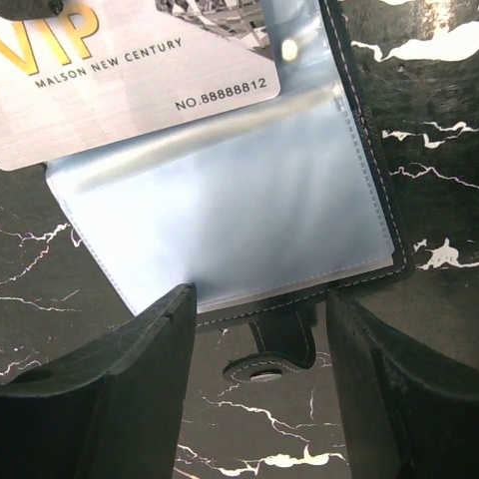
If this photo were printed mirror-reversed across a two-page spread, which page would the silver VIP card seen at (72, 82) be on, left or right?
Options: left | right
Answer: right
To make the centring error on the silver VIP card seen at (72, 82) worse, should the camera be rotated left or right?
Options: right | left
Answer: right
